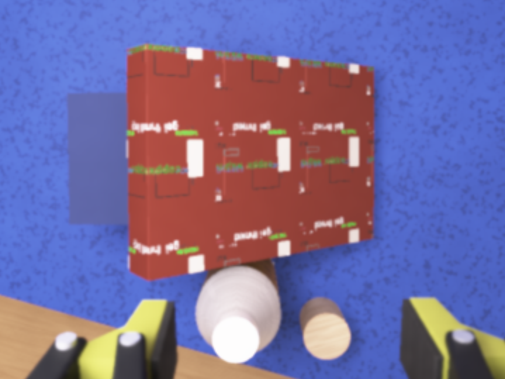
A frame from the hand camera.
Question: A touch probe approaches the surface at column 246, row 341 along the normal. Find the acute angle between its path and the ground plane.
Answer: 90 deg

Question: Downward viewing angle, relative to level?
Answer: 84 deg

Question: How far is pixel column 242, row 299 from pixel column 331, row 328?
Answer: 13 centimetres

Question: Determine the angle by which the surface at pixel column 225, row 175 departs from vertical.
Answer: 52 deg

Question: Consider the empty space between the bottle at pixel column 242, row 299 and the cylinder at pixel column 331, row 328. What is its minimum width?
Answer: 3 centimetres

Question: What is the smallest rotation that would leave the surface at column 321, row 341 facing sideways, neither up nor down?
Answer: 90 deg

